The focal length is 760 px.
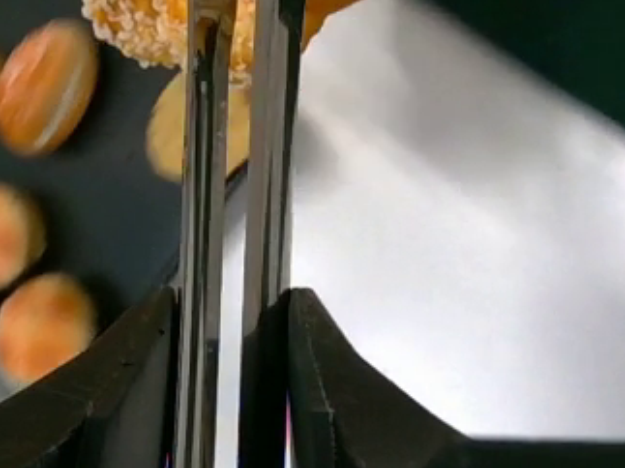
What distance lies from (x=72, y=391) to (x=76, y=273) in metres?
0.394

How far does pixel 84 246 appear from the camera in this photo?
0.462m

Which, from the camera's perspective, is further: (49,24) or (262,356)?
(49,24)

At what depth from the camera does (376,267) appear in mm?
366

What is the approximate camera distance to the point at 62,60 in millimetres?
431

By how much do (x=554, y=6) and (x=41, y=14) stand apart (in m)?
0.328

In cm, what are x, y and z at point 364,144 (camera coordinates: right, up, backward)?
(2.5, 4.4, -36.9)

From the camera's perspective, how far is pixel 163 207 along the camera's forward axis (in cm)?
43.1

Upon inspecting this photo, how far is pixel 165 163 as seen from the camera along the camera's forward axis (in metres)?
0.398

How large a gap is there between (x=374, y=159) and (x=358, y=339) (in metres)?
0.087

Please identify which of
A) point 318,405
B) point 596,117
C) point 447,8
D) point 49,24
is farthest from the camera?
point 49,24

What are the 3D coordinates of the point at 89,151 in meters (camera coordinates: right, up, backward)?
(-0.138, 0.051, -0.462)

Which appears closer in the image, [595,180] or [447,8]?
[595,180]

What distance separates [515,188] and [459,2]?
8.6cm

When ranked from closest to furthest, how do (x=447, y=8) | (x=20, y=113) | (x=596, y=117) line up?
(x=596, y=117)
(x=447, y=8)
(x=20, y=113)

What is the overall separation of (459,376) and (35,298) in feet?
0.810

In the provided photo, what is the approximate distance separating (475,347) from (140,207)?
208mm

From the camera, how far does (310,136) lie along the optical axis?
0.384 m

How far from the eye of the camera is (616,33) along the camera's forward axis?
1.000ft

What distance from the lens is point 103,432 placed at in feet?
0.266

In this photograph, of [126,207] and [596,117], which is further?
[126,207]

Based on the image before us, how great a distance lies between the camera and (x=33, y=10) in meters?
0.487

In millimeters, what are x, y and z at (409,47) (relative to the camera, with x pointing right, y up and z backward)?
(45, 88, -357)
